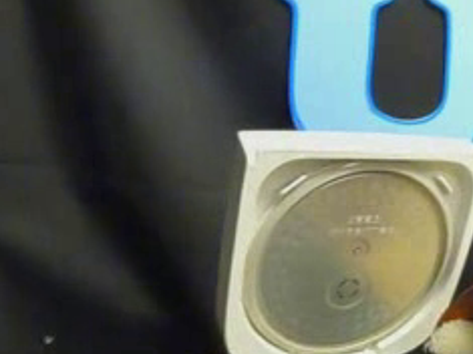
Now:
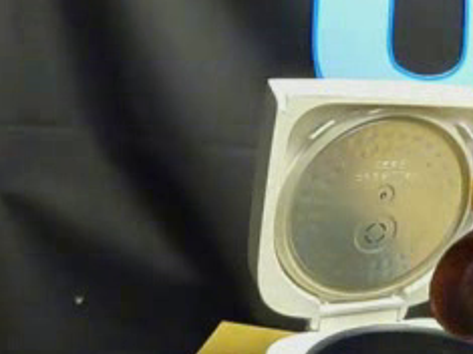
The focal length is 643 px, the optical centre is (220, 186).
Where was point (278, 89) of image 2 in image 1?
[249, 143]
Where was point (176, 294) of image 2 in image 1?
[145, 338]
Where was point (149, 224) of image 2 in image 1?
[120, 266]
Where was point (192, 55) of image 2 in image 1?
[166, 94]
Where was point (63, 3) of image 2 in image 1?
[37, 36]
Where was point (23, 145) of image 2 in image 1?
out of view
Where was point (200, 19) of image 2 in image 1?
[175, 56]
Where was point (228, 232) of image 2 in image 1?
[199, 278]
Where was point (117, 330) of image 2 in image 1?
out of view
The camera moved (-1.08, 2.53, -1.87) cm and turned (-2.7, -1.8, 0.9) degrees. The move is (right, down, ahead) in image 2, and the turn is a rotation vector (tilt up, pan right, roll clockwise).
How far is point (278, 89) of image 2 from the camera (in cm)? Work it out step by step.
Match in image 1: (249, 143)
Lens distortion: too large to triangulate
Depth ≈ 52.1 cm
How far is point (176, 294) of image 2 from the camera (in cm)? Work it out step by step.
Match in image 1: (145, 338)
Lens distortion: too large to triangulate
Depth ≈ 100.5 cm
